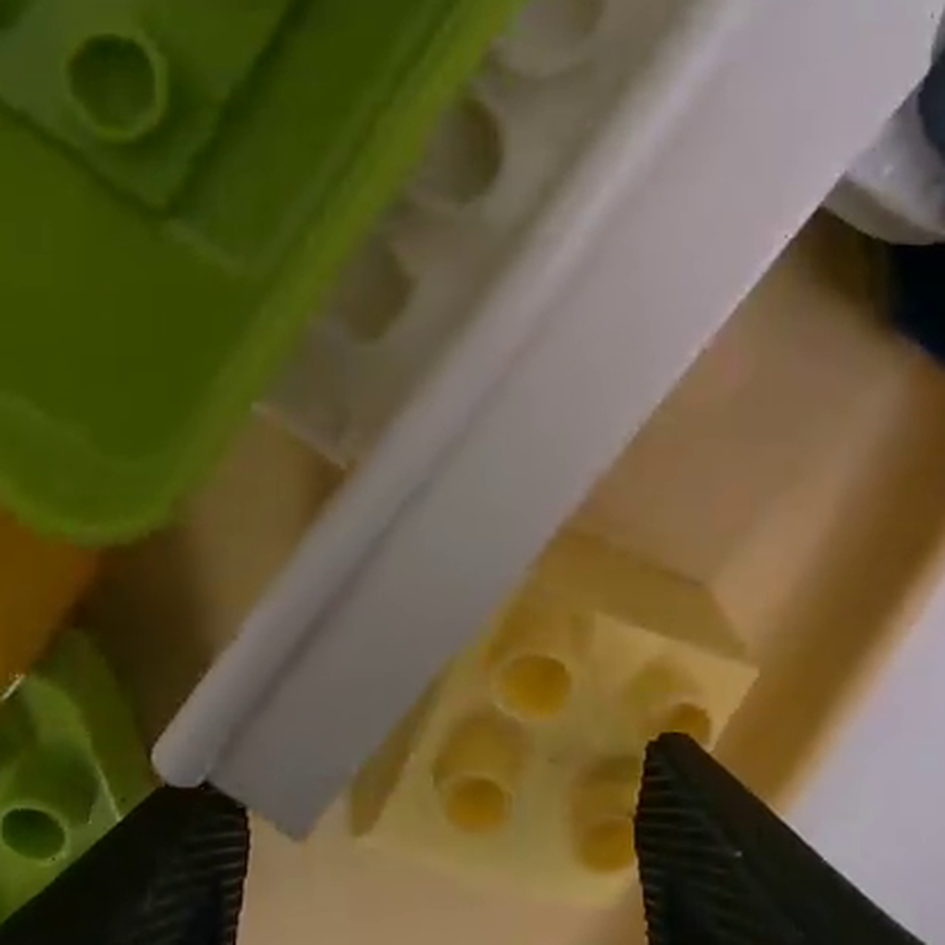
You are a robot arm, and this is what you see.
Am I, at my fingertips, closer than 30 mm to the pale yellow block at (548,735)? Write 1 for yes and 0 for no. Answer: 1
